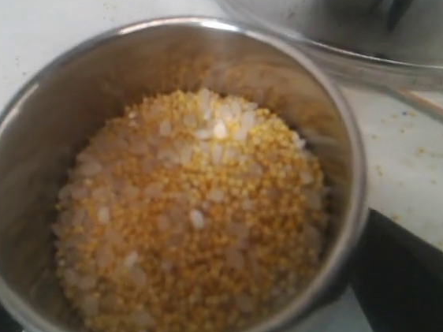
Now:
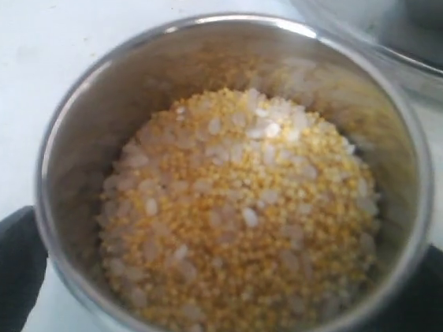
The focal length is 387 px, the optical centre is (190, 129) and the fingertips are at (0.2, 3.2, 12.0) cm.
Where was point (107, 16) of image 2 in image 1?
[39, 33]
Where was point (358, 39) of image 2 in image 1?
[283, 35]
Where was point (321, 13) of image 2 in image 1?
[241, 10]
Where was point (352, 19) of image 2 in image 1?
[269, 14]
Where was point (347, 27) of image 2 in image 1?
[268, 24]
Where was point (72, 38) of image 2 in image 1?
[4, 59]
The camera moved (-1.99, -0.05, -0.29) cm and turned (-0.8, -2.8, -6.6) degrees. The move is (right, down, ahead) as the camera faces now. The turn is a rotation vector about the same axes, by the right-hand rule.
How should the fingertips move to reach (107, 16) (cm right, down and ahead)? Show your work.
Same point in image 1: (39, 33)
Lens distortion: small
Corrected for the turn = (39, 33) rotated by (0.8, 2.8, 6.6) degrees = (72, 13)
Shift in x = 72 - 107 = -35 px
Pixels from centre = 72 - 190 = -118 px
Depth = (focal length · move right - pixels from centre · move ahead) / shift = (387 · (-1.99) - (-118) · (-0.29)) / (-35) = (-770.13 - 34.22) / (-35) = -804.35 / (-35) = 23.0 cm
Right of the camera = (x - centre x) · depth / focal length = (107 - 190) · 23.0 / 387 = -4.9 cm
Down from the camera = (y - centre y) · depth / focal length = (16 - 129) · 23.0 / 387 = -6.7 cm
Offset = (right, down, depth) - fingertips = (-4.9, -6.7, 23.0) - (0.2, 3.2, 12.0) = (-5.1, -9.9, 11.0) cm
Would the fingertips close on that exact spot? no
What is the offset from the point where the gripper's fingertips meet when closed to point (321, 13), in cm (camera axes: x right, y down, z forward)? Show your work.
Same point in image 1: (241, 10)
Lens distortion: small
Corrected for the turn = (241, 10) rotated by (0.8, 2.8, 6.6) degrees = (274, 11)
Shift in x = 274 - 321 = -47 px
Pixels from centre = 274 - 190 = 84 px
Depth = (focal length · move right - pixels from centre · move ahead) / shift = (387 · (-1.99) - 84 · (-0.29)) / (-47) = (-770.13 - (-24.36)) / (-47) = -745.77 / (-47) = 15.9 cm
Right of the camera = (x - centre x) · depth / focal length = (321 - 190) · 15.9 / 387 = 5.4 cm
Down from the camera = (y - centre y) · depth / focal length = (13 - 129) · 15.9 / 387 = -4.8 cm
Offset = (right, down, depth) - fingertips = (5.4, -4.8, 15.9) - (0.2, 3.2, 12.0) = (5.2, -8.0, 3.9) cm
Would the fingertips close on that exact spot? no
